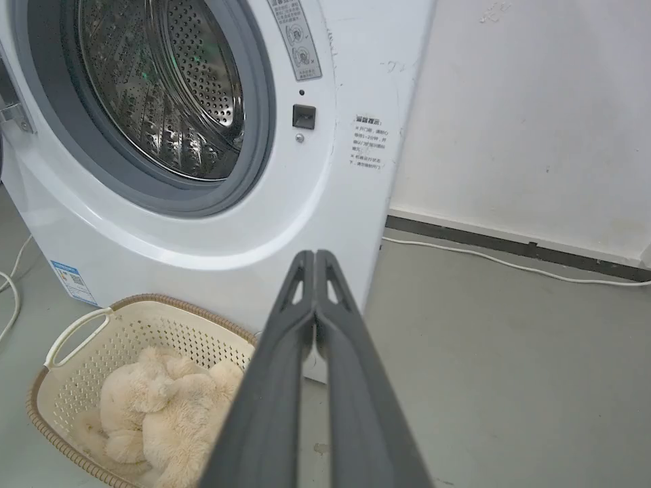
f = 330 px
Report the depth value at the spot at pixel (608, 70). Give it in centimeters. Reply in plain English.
From where the picture was taken, the spot at pixel (608, 70) is about 64 centimeters away.
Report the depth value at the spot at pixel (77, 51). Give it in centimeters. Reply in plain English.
From where the picture was taken, the spot at pixel (77, 51) is about 42 centimeters away.
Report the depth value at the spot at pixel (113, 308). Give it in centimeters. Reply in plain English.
From where the picture was taken, the spot at pixel (113, 308) is about 52 centimeters away.
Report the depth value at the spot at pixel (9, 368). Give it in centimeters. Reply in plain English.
From where the picture was taken, the spot at pixel (9, 368) is about 57 centimeters away.
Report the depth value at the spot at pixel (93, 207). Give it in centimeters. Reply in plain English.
From where the picture was taken, the spot at pixel (93, 207) is about 49 centimeters away.
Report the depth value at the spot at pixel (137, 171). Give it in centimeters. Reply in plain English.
From where the picture was taken, the spot at pixel (137, 171) is about 49 centimeters away.
